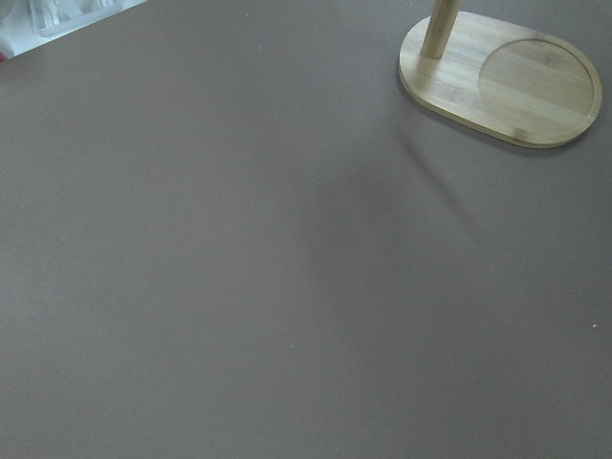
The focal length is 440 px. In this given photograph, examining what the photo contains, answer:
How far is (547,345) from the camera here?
16.11 inches

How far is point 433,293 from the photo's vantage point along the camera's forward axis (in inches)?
16.83

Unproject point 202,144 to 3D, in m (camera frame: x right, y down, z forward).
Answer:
(-0.113, -0.095, 0.484)

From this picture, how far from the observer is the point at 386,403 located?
0.402 meters

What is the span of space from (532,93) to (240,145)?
1.040ft

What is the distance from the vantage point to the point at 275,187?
46.6 cm

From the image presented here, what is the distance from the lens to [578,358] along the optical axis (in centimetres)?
40.5

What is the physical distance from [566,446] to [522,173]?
257 mm

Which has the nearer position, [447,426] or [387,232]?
[447,426]

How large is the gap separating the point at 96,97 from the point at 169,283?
239 mm

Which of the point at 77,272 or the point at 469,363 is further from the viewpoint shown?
the point at 77,272

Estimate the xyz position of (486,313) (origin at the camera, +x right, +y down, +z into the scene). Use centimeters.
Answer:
(17.0, 7.6, 42.0)

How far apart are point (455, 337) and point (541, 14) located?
1.257 feet

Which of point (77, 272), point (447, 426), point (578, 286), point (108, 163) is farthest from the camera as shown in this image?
point (108, 163)

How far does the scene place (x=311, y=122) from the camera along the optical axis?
0.485 metres

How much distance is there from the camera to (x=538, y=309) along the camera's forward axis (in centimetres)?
41.9

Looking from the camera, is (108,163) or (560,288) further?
(108,163)

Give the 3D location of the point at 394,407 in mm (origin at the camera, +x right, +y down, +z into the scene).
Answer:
(79, 158, 400)

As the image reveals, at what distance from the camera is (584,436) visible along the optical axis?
387 mm

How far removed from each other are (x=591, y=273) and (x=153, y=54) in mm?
524

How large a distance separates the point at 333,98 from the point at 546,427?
1.255 ft

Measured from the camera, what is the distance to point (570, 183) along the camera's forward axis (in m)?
0.451

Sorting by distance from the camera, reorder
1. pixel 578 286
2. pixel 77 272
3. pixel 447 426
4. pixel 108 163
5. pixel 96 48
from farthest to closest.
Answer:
1. pixel 96 48
2. pixel 108 163
3. pixel 77 272
4. pixel 578 286
5. pixel 447 426
